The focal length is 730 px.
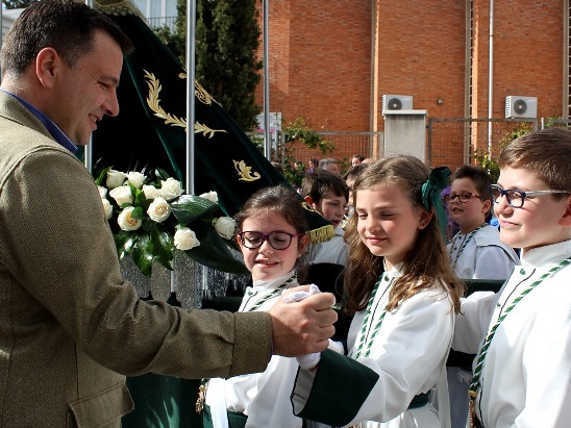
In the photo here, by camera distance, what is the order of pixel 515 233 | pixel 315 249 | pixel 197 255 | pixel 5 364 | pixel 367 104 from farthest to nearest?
pixel 367 104
pixel 315 249
pixel 197 255
pixel 515 233
pixel 5 364

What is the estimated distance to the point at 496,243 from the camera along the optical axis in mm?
4045

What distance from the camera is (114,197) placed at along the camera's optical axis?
118 inches

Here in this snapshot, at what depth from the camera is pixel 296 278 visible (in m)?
2.79

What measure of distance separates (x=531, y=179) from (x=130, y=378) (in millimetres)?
1824

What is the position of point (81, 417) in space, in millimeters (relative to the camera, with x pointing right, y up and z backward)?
(-465, -463, -1653)

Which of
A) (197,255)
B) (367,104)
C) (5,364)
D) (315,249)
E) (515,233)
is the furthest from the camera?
(367,104)

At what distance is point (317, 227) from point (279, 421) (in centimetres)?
99

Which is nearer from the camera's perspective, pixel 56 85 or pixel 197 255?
pixel 56 85

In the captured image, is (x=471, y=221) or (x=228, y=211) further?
(x=471, y=221)

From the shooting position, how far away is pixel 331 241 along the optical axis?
423cm

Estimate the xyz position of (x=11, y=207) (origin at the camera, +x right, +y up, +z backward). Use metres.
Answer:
(-0.58, 0.01, -1.52)

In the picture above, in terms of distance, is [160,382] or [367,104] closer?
[160,382]

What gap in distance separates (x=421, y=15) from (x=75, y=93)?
1704 cm

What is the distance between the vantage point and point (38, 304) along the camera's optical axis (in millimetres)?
1608

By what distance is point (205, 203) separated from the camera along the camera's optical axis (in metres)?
2.99

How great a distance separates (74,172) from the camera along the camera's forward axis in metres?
1.59

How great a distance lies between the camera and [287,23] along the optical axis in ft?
58.8

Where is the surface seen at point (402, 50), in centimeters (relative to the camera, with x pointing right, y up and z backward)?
(285, 399, -1786)

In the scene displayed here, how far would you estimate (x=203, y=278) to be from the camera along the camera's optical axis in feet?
10.3

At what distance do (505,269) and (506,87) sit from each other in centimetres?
1474

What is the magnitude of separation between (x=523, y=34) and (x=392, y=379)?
56.9 ft

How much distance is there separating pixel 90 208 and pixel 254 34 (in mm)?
13539
